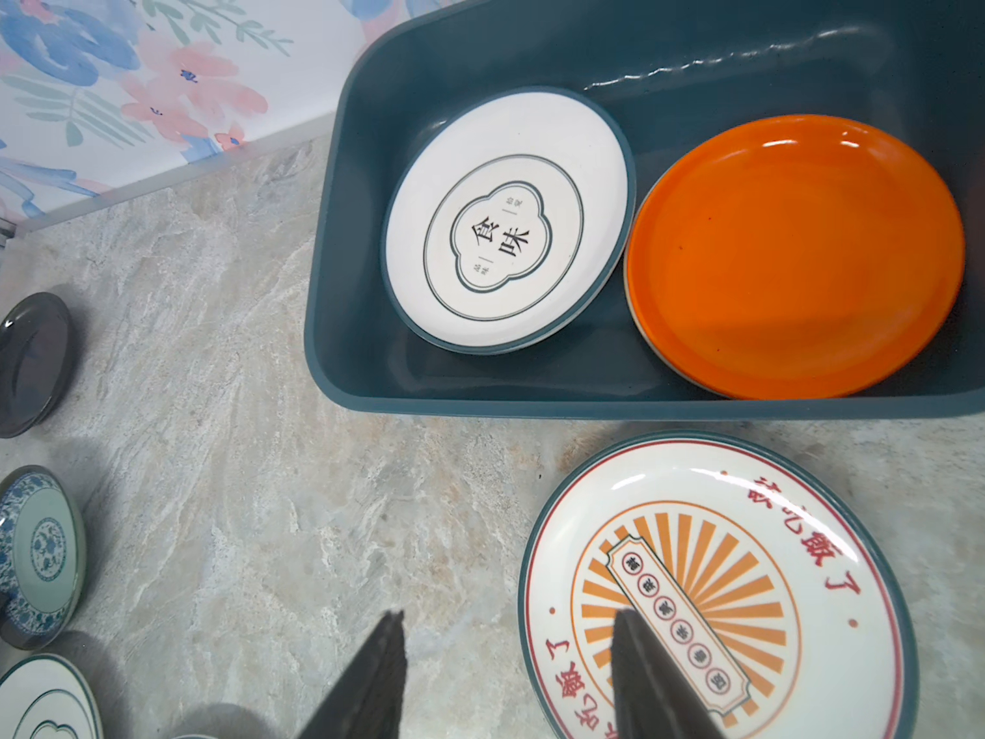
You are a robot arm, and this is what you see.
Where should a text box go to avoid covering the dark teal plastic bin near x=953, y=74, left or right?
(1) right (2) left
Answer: (2)
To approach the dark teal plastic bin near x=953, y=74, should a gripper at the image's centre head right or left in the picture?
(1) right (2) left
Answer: (1)
